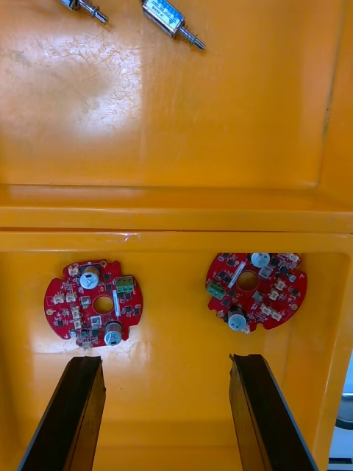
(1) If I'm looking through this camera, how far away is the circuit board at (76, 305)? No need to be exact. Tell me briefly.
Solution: Along the camera's viewing axis, the circuit board at (76, 305) is 27 centimetres out.
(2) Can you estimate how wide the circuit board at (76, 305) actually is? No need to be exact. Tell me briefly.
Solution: In reality, the circuit board at (76, 305) is 9 centimetres wide.
